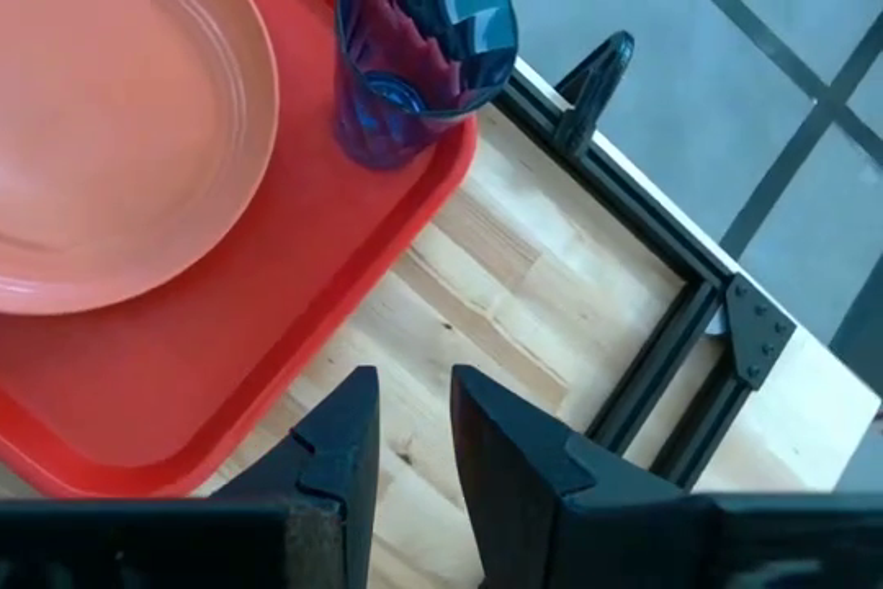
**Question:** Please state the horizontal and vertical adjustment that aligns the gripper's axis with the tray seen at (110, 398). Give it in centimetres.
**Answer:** 16.4 to the left, 11.0 down

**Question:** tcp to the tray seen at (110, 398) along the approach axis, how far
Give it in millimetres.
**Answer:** 173

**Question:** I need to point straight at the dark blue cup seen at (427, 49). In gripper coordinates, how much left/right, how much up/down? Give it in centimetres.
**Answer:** 2.2 to the right, 8.1 up

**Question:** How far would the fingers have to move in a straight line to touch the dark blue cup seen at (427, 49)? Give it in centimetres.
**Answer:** 25.1

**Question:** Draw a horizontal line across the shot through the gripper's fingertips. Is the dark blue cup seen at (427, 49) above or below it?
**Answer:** above

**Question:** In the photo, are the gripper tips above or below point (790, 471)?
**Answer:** above

